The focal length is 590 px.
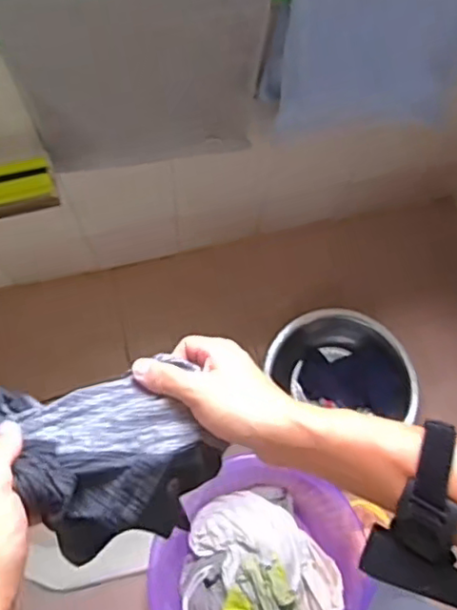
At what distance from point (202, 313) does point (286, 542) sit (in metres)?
0.566

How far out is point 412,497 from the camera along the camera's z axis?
392mm

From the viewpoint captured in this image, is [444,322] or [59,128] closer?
[59,128]

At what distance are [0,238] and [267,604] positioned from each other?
0.868 meters

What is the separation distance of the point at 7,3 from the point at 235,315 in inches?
41.23

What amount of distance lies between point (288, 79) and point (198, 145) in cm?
19.2

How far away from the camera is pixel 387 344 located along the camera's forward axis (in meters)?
1.386

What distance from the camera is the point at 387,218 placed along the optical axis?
4.934ft

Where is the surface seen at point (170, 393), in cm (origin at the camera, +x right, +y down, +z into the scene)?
(-4.4, 6.4, 45.7)

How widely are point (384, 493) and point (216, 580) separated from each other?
3.056ft

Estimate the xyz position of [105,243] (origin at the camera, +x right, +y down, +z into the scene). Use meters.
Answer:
(-0.270, -0.137, 1.287)

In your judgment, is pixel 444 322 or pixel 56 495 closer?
pixel 56 495

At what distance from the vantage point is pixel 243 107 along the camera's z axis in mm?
880

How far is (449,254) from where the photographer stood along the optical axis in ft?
4.916

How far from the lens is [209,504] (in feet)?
4.212

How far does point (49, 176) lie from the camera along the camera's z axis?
0.819m

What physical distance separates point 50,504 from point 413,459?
0.769 feet

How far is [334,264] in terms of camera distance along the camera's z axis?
1.558m

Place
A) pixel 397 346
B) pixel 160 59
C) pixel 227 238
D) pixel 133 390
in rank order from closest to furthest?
1. pixel 133 390
2. pixel 160 59
3. pixel 397 346
4. pixel 227 238

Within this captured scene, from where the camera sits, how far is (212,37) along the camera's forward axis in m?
0.720

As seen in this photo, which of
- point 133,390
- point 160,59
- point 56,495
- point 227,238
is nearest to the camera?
point 56,495

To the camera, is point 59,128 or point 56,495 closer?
point 56,495

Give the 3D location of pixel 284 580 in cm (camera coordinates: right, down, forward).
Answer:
(10.2, 50.3, 117.1)
